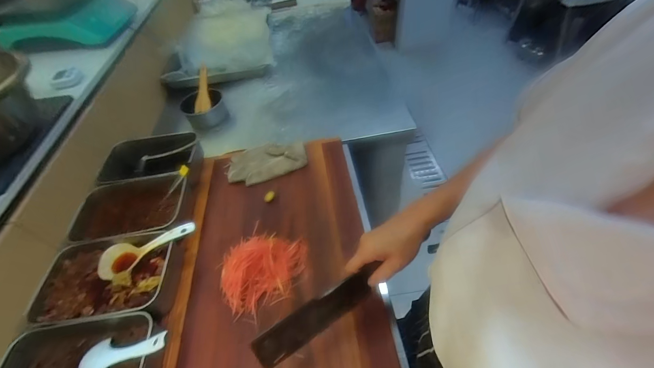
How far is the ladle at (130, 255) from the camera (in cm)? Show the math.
Edges: (113, 284), (191, 221)
Physical size ≈ 18.3 cm
Size in pixels = √((191 − 113)² + (284 − 221)²) = 100 px
Focal length ≈ 290 px
Distance = focal length × physical size ÷ size in pixels = 290 × 18.3 ÷ 100 = 53.1 cm
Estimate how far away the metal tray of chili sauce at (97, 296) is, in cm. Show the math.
Edges: (40, 286), (180, 274)
Physical size ≈ 25.6 cm
Size in pixels = √((180 − 40)² + (286 − 274)²) = 141 px
Distance = focal length × physical size ÷ size in pixels = 290 × 25.6 ÷ 141 = 52.7 cm
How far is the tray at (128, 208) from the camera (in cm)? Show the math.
Edges: (76, 216), (183, 198)
Physical size ≈ 23.9 cm
Size in pixels = √((183 − 76)² + (216 − 198)²) = 109 px
Distance = focal length × physical size ÷ size in pixels = 290 × 23.9 ÷ 109 = 63.6 cm
